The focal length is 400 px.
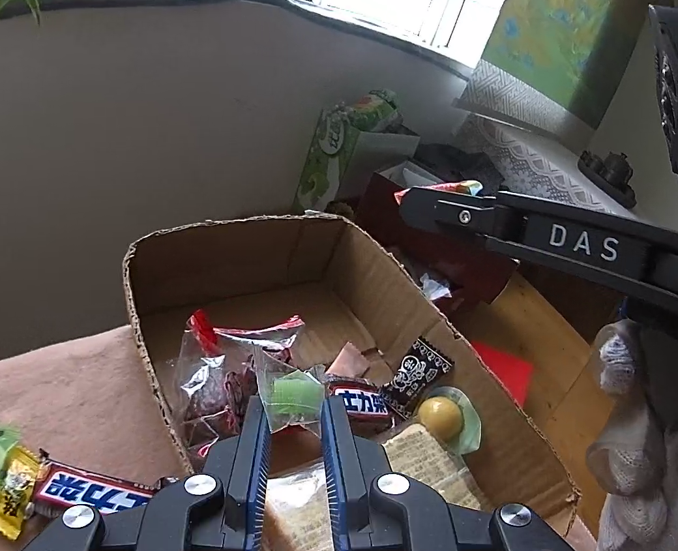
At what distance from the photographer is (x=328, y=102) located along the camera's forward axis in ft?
2.496

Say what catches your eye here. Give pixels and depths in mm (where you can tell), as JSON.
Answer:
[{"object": "clear wrapper", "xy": [290, 396]}, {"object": "yellow candy", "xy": [10, 491], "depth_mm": 123}, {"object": "open cardboard box", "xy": [238, 256], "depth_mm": 263}]

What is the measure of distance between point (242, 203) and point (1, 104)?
516mm

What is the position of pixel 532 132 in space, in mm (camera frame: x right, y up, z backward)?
(731, 540, -1310)

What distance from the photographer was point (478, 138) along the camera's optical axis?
106.3cm

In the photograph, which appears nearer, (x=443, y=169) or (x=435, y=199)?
(x=435, y=199)

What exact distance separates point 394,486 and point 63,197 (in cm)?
65.5

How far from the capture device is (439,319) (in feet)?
0.818

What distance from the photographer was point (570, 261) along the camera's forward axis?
9.2 centimetres

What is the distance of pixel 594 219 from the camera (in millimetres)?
85

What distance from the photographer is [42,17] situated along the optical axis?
0.331 m

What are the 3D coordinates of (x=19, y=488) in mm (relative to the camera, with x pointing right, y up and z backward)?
(-153, -102, -127)

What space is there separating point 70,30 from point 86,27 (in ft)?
0.074

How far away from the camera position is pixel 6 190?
1.444ft

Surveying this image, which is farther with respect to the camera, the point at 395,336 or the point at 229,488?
the point at 395,336

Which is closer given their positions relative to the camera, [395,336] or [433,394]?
[433,394]

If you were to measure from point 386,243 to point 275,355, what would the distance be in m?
0.586

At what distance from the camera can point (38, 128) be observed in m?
0.426
